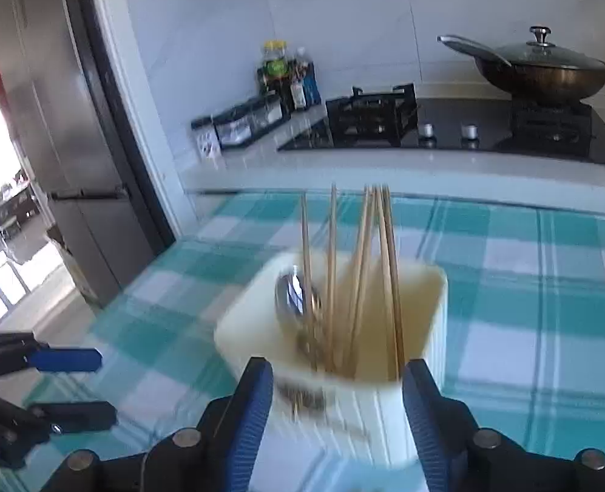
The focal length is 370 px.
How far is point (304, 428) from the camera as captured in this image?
11.04 inches

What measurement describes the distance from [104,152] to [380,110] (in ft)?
2.416

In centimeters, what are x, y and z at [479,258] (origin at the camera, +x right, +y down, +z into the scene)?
(23.3, 1.5, 45.5)

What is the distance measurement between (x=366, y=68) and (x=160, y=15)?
0.642m

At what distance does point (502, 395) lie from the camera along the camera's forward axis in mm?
289

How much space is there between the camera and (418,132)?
73.4cm

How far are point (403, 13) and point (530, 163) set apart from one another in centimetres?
67.6

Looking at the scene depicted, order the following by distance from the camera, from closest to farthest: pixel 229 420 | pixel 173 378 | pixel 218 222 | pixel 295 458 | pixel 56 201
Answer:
pixel 229 420, pixel 295 458, pixel 173 378, pixel 218 222, pixel 56 201

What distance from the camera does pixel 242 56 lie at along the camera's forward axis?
102.5cm

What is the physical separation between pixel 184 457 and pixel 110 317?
0.559m

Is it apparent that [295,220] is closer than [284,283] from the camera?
No

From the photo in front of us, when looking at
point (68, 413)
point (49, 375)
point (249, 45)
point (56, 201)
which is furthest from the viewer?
point (56, 201)

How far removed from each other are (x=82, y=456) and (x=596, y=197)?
64.2 centimetres

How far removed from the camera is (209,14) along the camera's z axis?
34.62 inches

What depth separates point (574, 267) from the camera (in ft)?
1.278

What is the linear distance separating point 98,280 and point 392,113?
55.60 inches

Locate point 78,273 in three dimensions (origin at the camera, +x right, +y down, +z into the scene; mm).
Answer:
(-1208, 127, 1742)

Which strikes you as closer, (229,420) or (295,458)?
(229,420)

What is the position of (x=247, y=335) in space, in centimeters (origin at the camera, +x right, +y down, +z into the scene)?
(-4.6, 7.4, 30.2)

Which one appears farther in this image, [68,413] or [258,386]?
[68,413]

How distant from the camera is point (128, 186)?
0.926 metres

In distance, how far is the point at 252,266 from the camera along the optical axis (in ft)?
1.862

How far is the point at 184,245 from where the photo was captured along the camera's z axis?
68.3cm
